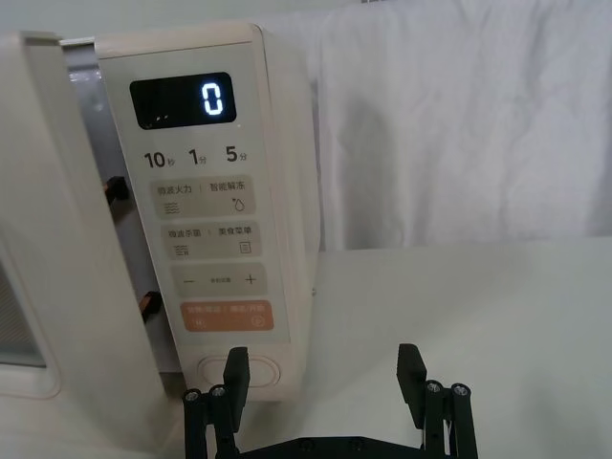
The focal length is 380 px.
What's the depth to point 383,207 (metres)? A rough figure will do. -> 0.57 metres
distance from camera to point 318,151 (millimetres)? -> 543 millimetres
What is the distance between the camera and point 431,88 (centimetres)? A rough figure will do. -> 50 centimetres
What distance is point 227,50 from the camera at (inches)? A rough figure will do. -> 7 inches
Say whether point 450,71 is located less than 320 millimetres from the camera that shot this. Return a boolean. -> False
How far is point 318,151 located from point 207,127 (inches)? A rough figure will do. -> 14 inches
